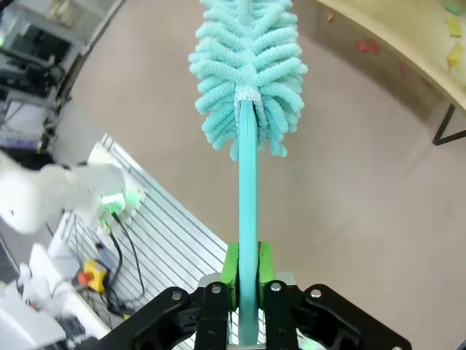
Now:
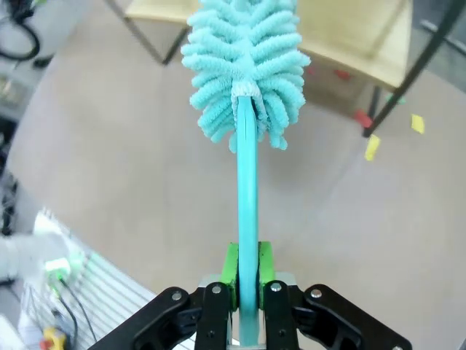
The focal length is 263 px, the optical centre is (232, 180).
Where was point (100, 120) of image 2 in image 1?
[189, 67]
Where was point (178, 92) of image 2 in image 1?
hidden
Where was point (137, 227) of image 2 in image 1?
[217, 179]
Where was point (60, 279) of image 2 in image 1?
[112, 213]
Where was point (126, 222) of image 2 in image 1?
[207, 171]
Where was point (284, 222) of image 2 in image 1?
[355, 201]
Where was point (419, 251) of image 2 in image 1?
[452, 254]
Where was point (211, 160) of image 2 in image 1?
[302, 130]
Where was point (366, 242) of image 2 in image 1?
[415, 234]
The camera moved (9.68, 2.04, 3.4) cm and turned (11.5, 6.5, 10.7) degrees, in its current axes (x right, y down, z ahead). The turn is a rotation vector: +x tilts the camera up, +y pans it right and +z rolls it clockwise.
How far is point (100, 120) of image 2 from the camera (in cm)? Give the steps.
Match in image 1: (189, 67)
Lens distortion: too large to triangulate
Depth by eye ≈ 49.5 cm
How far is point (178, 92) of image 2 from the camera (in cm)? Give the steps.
Match in image 1: hidden, so can't triangulate
Depth by eye ≈ 46.6 cm
